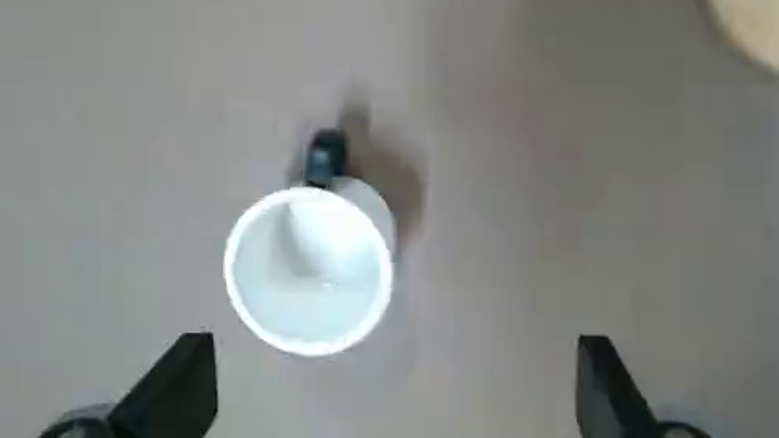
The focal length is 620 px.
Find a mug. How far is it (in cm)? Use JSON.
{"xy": [308, 273], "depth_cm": 43.4}
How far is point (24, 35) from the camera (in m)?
0.420
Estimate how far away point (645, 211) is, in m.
0.422
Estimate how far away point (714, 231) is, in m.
0.422
